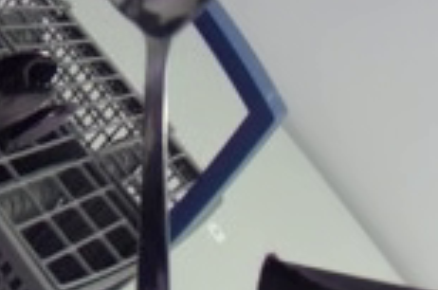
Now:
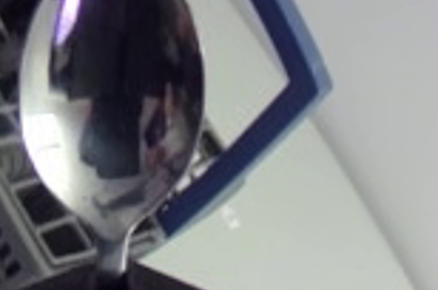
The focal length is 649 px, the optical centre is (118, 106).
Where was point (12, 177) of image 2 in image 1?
[16, 219]
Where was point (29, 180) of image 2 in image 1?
[32, 220]
